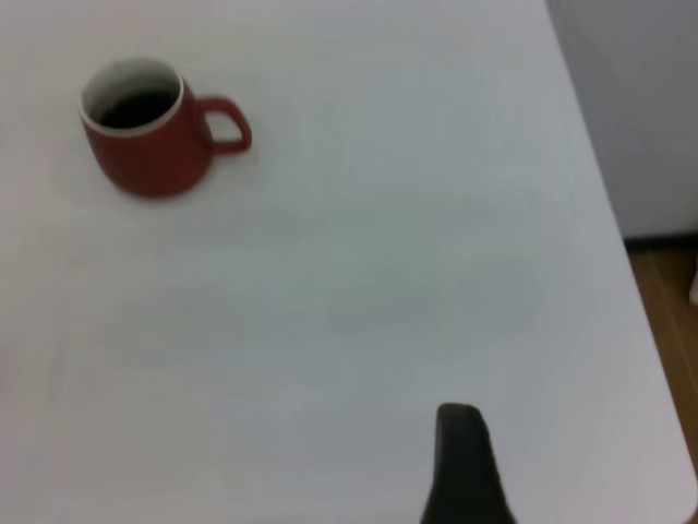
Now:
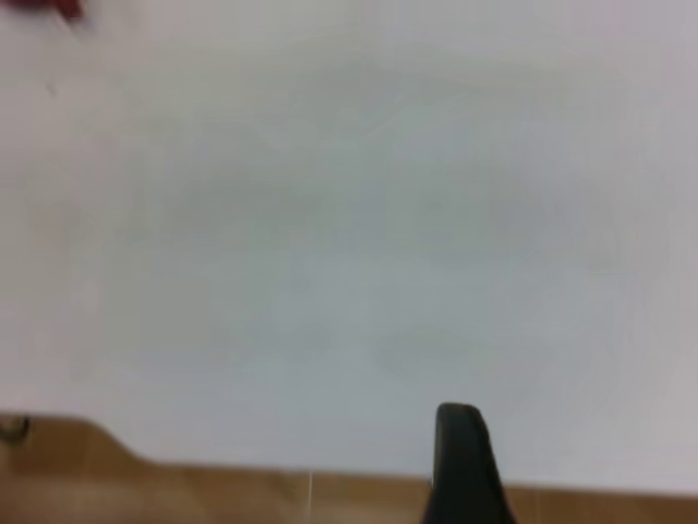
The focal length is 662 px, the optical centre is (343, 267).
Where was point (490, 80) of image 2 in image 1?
[386, 166]
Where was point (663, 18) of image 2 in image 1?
[530, 96]
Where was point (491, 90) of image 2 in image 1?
[388, 175]
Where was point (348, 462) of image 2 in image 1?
out of view
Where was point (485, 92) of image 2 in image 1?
[383, 177]
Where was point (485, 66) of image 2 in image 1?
[380, 154]
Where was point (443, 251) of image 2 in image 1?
[363, 326]
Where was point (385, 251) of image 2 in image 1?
[308, 333]
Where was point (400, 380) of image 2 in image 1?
[337, 457]
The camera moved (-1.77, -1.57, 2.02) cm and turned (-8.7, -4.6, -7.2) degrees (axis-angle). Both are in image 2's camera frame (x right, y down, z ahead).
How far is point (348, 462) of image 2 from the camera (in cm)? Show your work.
In image 1: out of view, so can't triangulate
Depth ≈ 43.9 cm
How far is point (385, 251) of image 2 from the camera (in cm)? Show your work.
In image 1: (308, 333)
Lens distortion: small
Without the rotation = (308, 333) rotated by (8.7, 4.6, 7.2) degrees = (360, 231)
Disparity in x = 360 - 385 = -25 px
Pixels from centre = 360 - 343 = 17 px
Depth = (focal length · move right - pixels from centre · move ahead) / disparity = (662 · (-1.77) - 17 · 2.02) / (-25) = (-1171.74 - 34.34) / (-25) = -1206.08 / (-25) = 48.2 cm
